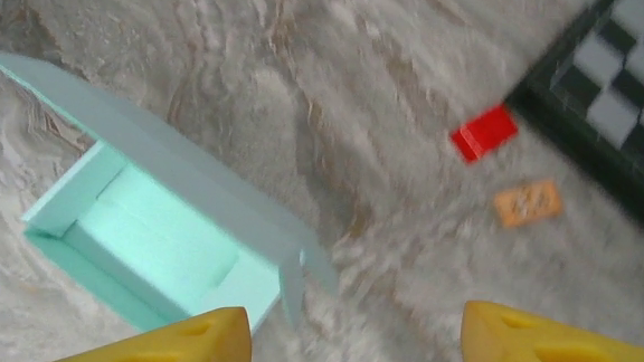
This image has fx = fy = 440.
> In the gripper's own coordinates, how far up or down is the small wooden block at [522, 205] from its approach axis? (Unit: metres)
The gripper should go 0.121 m down.
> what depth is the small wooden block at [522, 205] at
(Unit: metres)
It's 0.371 m away.
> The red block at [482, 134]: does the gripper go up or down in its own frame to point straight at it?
It's down.
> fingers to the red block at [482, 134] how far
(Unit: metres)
The gap is 0.314 m.
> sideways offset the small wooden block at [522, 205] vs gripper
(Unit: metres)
That's 0.146 m right.
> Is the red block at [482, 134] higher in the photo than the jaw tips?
Yes.
